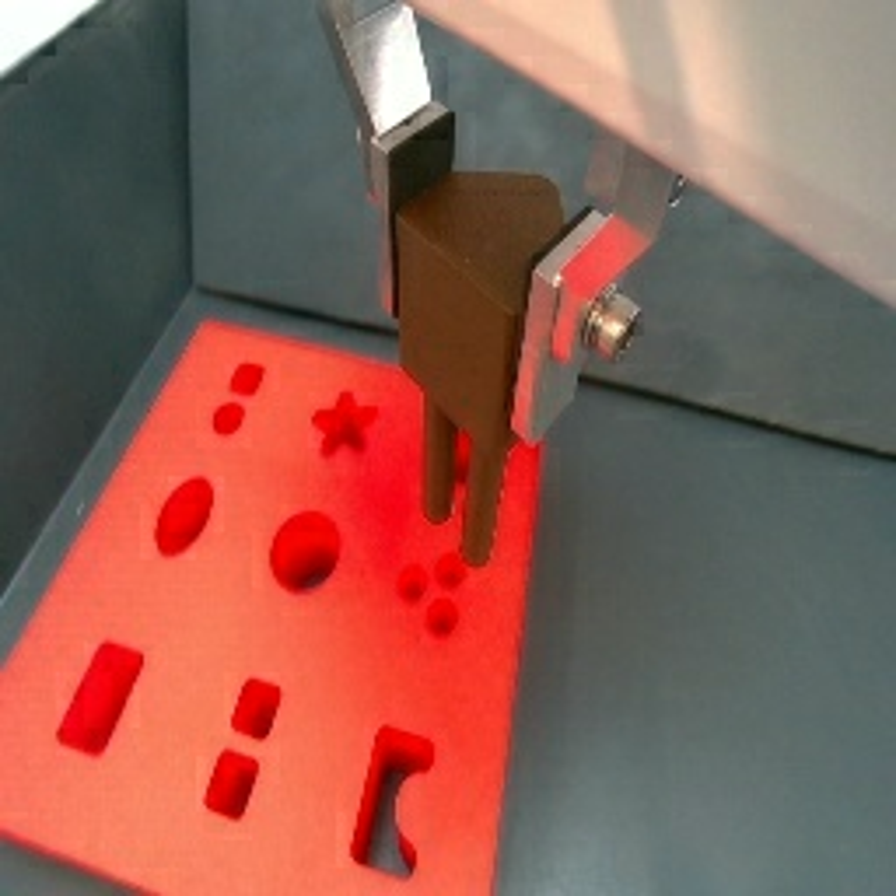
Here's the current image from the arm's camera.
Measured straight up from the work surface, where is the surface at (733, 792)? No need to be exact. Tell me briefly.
The surface at (733, 792) is 0mm above the work surface.
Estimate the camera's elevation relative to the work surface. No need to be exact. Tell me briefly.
The camera is 294mm above the work surface.
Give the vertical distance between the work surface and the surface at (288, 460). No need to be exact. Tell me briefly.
Relative to the work surface, the height of the surface at (288, 460) is 48mm.
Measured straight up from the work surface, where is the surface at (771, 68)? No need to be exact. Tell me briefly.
The surface at (771, 68) is 268mm above the work surface.
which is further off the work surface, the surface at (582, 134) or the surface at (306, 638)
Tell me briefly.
The one that's higher is the surface at (582, 134).
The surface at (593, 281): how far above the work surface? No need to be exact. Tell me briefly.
Measured up from the work surface, the surface at (593, 281) is at 229mm.
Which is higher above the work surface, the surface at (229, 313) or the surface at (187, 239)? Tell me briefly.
Of the surface at (229, 313) and the surface at (187, 239), the surface at (187, 239) is higher.
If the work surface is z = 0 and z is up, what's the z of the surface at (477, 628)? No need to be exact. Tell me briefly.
Measured up from the work surface, the surface at (477, 628) is at 49mm.
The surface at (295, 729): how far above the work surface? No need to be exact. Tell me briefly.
The surface at (295, 729) is 49mm above the work surface.
